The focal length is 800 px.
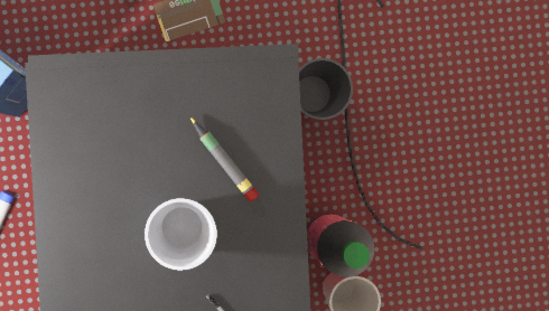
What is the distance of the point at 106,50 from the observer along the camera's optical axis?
108.6cm

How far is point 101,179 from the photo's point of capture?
820mm

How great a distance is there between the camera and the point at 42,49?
107.7cm

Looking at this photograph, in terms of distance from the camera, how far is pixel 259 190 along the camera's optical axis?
0.84 m

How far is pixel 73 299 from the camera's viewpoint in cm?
81.8

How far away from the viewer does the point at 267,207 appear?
0.84 m

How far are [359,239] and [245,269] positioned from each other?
177 mm

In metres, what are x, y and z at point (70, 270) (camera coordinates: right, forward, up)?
(-0.211, 0.817, -0.118)

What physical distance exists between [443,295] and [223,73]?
0.50m

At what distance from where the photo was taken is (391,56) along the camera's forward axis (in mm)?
1125

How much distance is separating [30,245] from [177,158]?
0.36 m

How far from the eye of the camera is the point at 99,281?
82.0 cm

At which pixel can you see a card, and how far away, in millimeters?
[188, 12], 1096 millimeters

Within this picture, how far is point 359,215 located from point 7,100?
19.37 inches

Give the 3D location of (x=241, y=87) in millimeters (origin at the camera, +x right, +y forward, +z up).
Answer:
(-34, 835, 70)

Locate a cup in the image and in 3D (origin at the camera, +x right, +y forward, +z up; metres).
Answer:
(180, 234), at (-0.097, 0.825, -0.082)
